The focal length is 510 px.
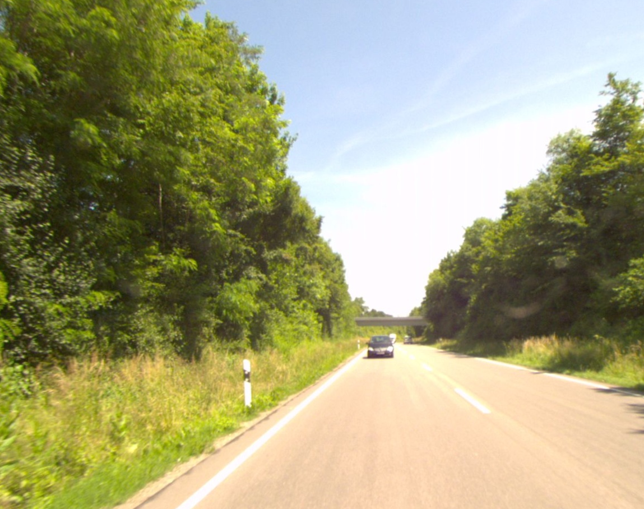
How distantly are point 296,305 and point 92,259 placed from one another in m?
28.2

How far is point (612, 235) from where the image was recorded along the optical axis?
29.7 metres

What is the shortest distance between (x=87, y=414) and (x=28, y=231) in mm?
4926

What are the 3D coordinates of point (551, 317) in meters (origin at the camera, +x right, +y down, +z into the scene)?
(15.60, 4.14, 32.59)

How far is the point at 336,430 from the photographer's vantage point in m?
8.61

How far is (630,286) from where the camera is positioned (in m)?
22.4

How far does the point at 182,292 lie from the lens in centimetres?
1827

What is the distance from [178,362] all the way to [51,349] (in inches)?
253

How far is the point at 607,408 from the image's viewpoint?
931 cm

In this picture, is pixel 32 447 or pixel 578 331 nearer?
pixel 32 447

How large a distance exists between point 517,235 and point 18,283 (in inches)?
1133

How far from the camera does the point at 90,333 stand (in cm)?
1234

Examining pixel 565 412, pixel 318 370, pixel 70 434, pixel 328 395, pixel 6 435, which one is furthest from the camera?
pixel 318 370

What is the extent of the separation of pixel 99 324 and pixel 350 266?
54293mm

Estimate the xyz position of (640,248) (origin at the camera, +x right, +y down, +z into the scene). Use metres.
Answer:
(17.37, -0.39, 26.20)

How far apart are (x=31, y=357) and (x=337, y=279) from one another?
4757cm

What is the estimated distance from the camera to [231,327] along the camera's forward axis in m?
24.4

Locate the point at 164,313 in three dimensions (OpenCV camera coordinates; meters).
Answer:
(-5.03, 2.04, 17.40)

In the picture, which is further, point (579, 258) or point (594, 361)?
point (579, 258)

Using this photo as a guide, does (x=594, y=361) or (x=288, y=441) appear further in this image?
(x=594, y=361)

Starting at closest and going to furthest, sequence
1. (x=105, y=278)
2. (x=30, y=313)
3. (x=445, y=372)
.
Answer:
(x=30, y=313), (x=105, y=278), (x=445, y=372)

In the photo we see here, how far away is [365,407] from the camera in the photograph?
1110 centimetres

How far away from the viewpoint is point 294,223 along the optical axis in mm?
27204
